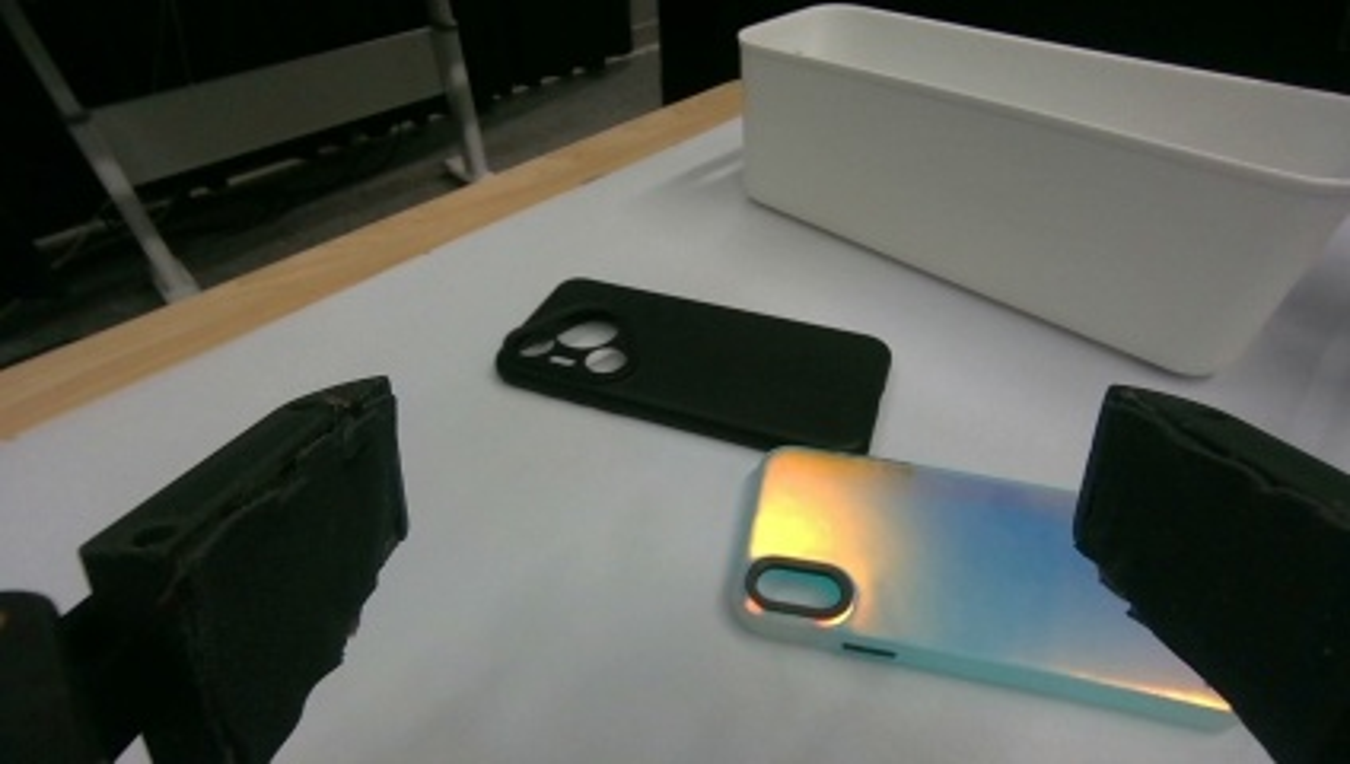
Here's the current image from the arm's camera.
**To place the black case at 702,364 at the iridescent case at 972,580, which direction across the image would it travel, left or right?**
Right

**Which vertical direction in the frame gets the iridescent case at 972,580 over to the black case at 702,364?**
Up

